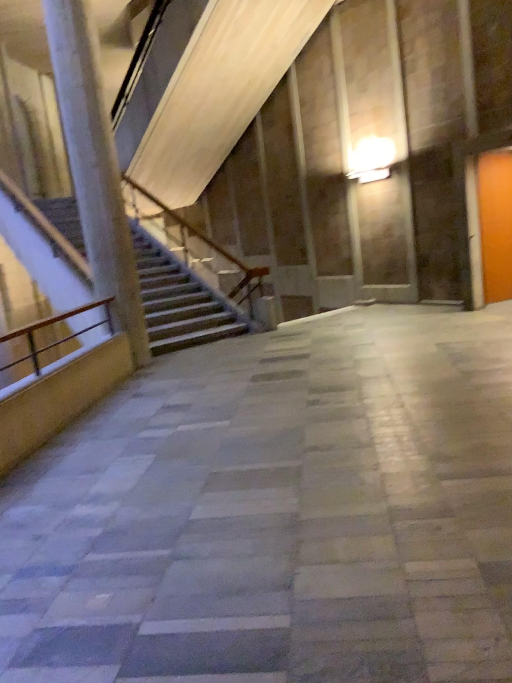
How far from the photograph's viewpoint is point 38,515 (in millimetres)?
3408

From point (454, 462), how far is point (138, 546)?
5.86 feet

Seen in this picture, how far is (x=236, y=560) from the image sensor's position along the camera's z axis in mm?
2667

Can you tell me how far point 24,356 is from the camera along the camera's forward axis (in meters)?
4.83

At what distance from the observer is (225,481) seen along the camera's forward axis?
3511mm

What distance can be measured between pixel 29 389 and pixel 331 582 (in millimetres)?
3123

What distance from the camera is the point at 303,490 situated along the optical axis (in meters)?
3.28

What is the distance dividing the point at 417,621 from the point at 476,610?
0.71ft

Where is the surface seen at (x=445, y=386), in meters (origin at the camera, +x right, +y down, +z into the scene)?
(1.50, 0.36, 4.70)

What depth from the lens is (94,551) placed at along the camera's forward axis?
2910 millimetres

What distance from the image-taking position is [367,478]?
330 cm

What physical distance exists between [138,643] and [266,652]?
19.4 inches

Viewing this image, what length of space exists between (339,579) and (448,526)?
0.61 metres

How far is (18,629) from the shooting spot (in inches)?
93.5

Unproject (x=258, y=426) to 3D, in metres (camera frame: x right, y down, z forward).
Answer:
(0.02, 0.62, 4.35)

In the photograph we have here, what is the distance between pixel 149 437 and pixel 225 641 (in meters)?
2.43

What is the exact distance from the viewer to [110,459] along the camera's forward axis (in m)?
4.13

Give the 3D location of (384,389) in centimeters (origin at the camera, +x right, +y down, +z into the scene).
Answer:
(104, 39, 481)
